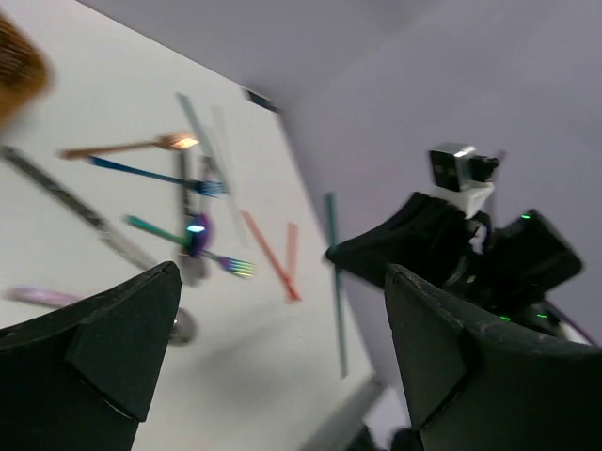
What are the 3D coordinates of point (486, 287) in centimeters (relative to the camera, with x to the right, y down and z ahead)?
(19.6, 5.9, 37.3)

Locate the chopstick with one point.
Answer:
[335,282]

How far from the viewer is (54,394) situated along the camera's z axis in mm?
74

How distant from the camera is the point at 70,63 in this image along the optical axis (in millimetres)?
469

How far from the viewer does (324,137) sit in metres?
0.937

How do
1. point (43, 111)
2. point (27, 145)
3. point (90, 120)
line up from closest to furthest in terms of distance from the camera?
point (27, 145), point (43, 111), point (90, 120)

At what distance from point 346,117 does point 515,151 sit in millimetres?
379

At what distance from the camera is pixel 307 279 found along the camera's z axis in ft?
2.422

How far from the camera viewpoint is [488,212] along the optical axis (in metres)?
0.759

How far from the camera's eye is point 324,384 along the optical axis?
646mm

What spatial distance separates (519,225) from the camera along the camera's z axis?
1.166 ft

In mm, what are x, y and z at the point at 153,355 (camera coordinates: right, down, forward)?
(-47, 43, 124)

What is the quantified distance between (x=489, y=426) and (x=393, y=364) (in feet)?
2.802

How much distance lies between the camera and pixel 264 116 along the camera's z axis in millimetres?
878

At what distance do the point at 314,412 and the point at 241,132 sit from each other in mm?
540

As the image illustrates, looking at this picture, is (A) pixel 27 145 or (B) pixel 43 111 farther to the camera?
(B) pixel 43 111

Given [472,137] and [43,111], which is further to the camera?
[472,137]

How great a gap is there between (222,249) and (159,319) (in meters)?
0.444
